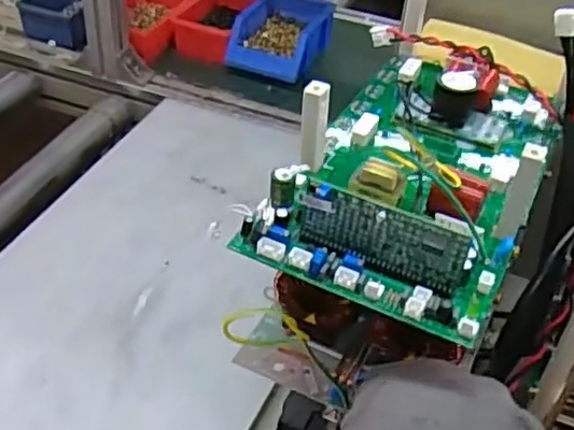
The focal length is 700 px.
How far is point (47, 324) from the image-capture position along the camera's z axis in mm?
595

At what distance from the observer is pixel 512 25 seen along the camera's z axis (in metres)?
0.525

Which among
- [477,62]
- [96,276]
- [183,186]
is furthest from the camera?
[183,186]

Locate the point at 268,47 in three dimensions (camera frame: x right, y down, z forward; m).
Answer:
(-0.025, -0.229, 0.955)

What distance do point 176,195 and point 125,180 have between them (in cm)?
6.0

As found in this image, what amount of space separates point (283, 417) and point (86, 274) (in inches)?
10.01

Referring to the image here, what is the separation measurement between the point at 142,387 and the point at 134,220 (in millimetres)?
201

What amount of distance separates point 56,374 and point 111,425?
0.211 ft

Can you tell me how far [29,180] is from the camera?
31.73 inches

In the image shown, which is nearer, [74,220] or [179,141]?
[74,220]

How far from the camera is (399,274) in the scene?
333mm

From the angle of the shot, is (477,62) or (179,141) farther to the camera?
(179,141)

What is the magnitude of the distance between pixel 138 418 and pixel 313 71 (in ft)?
1.915

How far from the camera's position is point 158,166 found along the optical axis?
0.794 metres

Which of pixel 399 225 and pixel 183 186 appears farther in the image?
pixel 183 186

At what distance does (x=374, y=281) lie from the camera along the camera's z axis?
1.057 ft

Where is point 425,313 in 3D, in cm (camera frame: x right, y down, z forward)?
(6.2, 4.4, 31.4)

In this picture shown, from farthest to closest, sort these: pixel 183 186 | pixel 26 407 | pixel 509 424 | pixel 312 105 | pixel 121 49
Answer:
pixel 121 49 > pixel 183 186 > pixel 26 407 > pixel 312 105 > pixel 509 424

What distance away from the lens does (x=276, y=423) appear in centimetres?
49.8

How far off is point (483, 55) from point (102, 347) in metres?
0.383

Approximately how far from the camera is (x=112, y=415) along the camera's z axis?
1.800ft

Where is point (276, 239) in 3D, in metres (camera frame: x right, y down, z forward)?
(-0.005, 0.012, 0.338)

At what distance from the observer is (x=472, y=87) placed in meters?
0.409
